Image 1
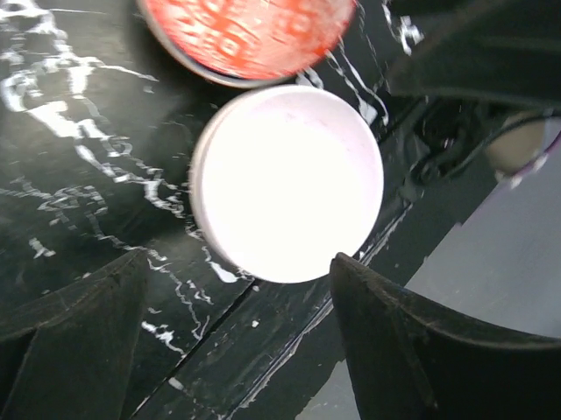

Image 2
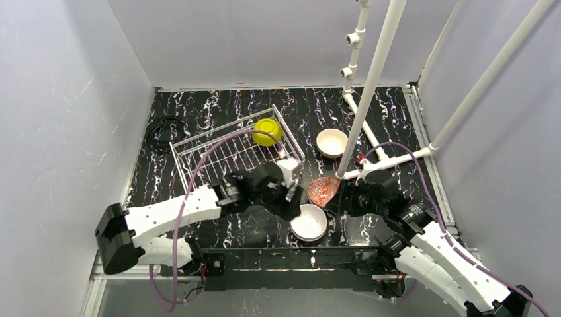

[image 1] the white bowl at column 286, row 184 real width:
0.116 m.
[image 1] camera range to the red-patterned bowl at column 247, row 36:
0.242 m.
